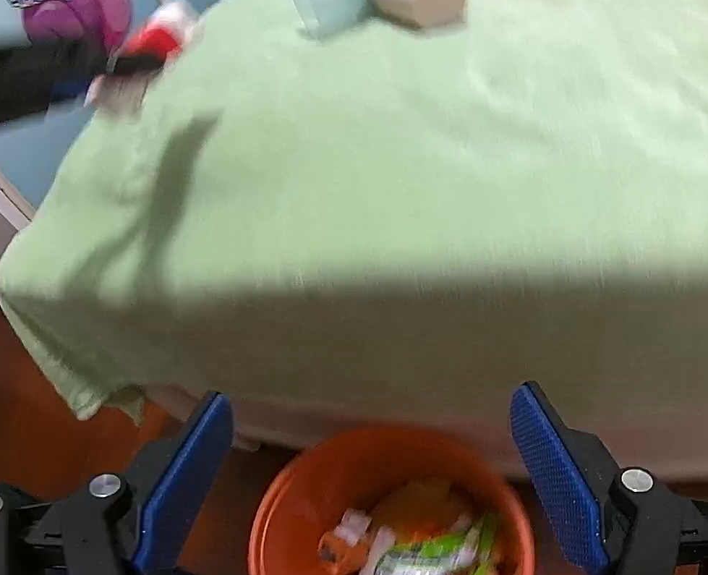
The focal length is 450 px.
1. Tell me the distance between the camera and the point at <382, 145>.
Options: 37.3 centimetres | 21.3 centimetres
21.3 centimetres
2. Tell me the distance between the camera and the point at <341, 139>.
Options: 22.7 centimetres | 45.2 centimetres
22.7 centimetres
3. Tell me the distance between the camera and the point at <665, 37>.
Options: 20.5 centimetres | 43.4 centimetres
20.5 centimetres
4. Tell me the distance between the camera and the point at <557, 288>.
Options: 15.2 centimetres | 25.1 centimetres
15.2 centimetres
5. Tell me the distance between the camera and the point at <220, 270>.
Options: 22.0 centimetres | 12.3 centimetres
22.0 centimetres
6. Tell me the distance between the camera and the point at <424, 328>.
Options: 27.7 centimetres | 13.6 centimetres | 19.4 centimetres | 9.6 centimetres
19.4 centimetres
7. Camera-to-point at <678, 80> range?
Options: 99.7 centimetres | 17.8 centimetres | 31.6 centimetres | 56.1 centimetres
17.8 centimetres
